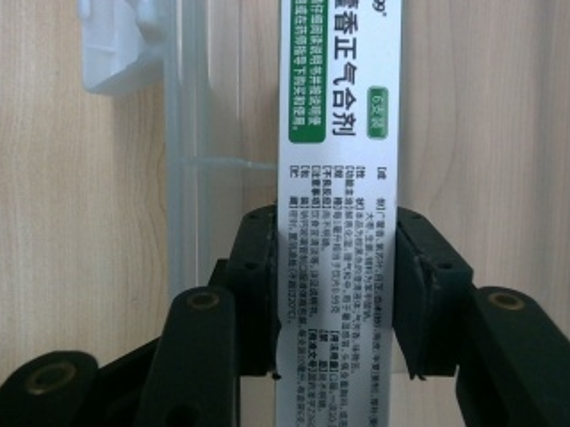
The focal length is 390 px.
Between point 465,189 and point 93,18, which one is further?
point 465,189

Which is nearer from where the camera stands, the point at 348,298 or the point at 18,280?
the point at 348,298

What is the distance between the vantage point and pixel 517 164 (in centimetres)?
18.7

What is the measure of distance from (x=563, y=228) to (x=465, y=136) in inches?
2.70

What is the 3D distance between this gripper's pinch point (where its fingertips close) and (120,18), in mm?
90

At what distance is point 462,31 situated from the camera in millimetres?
184

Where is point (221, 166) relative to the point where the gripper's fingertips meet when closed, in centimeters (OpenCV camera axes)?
(-4.2, -2.9, 7.1)

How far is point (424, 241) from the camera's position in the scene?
0.09 m

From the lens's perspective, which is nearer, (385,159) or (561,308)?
(385,159)

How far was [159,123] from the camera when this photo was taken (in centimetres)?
18.2

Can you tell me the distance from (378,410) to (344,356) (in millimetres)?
16

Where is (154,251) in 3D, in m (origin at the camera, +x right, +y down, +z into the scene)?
(-0.061, 0.018, 0.184)

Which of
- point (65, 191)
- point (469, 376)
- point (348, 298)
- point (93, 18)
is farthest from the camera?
point (65, 191)

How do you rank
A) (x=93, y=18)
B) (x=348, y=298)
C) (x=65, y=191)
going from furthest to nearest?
(x=65, y=191), (x=93, y=18), (x=348, y=298)

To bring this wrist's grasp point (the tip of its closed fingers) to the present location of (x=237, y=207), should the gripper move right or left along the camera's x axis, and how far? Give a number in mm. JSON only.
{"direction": "left", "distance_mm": 34}

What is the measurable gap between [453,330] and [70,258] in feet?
0.56

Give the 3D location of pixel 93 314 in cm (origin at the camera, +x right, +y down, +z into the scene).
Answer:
(-9.0, 4.8, 18.5)

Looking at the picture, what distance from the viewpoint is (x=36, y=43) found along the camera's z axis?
17.9 centimetres

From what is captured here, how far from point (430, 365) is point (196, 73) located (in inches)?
6.24

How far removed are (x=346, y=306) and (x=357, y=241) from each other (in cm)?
1.6

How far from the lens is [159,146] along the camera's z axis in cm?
18.2

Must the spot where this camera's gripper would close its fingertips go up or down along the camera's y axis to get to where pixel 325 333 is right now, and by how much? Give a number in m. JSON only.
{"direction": "down", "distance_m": 0.022}

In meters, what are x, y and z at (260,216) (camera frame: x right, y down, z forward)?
(-0.006, 0.001, 0.100)

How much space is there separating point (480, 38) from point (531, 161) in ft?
0.21

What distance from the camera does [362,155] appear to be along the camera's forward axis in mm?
89

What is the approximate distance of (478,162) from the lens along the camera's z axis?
0.19 m

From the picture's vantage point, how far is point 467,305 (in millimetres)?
72
